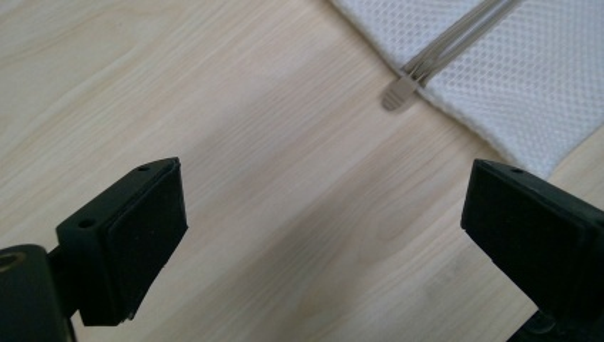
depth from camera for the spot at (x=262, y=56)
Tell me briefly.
Estimated at 6.5 in.
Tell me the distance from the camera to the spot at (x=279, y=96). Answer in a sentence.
The spot at (x=279, y=96) sits about 6.3 in away.
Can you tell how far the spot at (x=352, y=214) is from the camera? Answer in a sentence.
I'd estimate 5.9 in.
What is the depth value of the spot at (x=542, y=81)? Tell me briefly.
Roughly 6.4 in.
